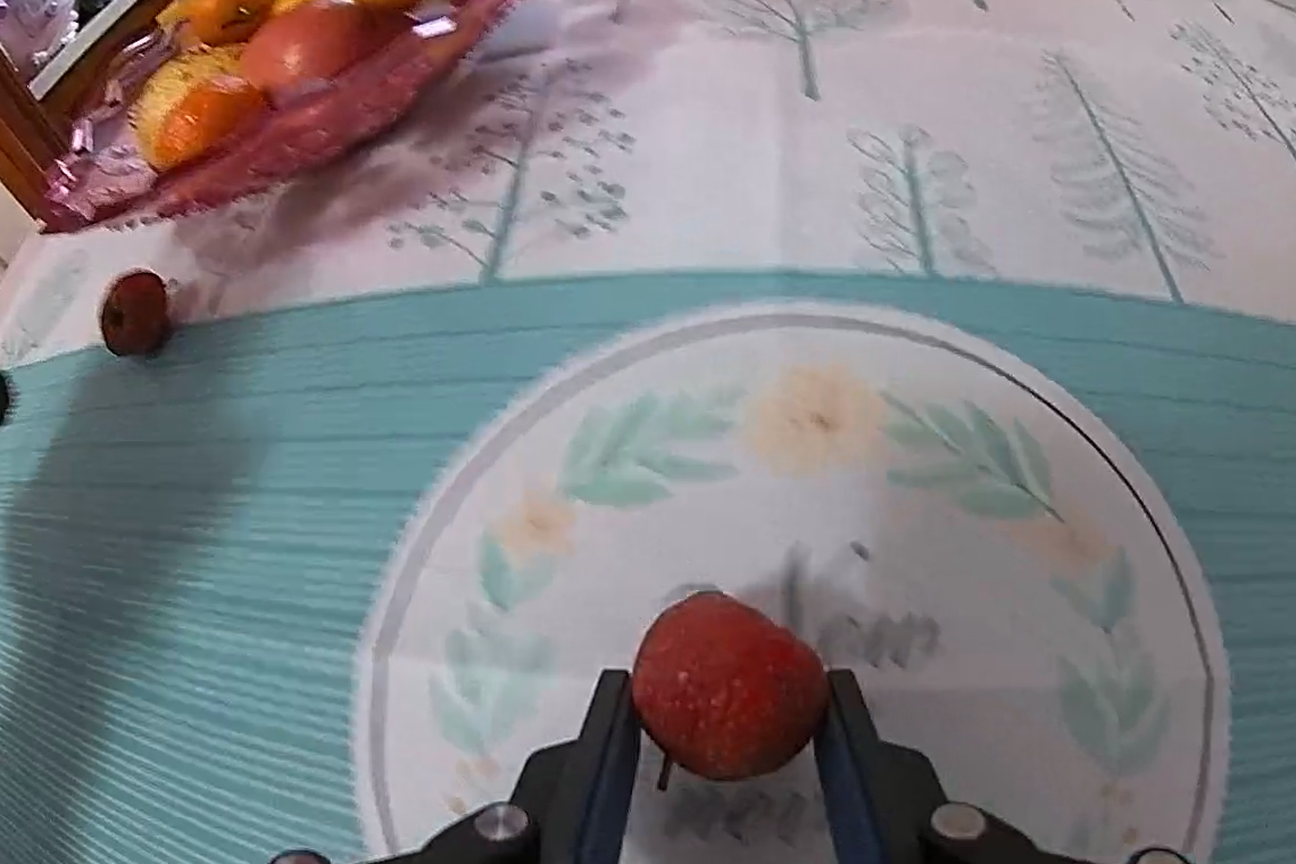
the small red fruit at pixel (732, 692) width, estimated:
1.2 in.
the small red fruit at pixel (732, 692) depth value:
3.9 in.
